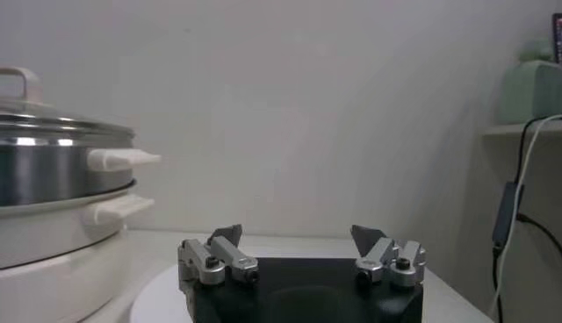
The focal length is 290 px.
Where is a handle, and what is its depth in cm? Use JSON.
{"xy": [110, 211], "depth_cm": 31.1}
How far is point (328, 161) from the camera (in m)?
0.68
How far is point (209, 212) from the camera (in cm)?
67.2
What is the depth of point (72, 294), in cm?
30.3
